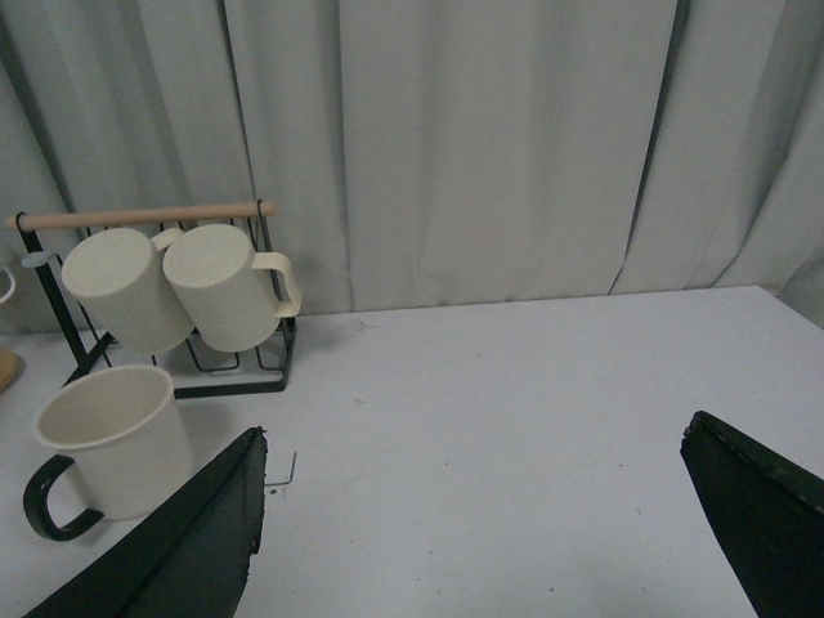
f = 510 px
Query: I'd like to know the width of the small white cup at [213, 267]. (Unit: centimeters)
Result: 9.4
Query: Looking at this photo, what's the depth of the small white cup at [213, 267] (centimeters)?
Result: 43.0
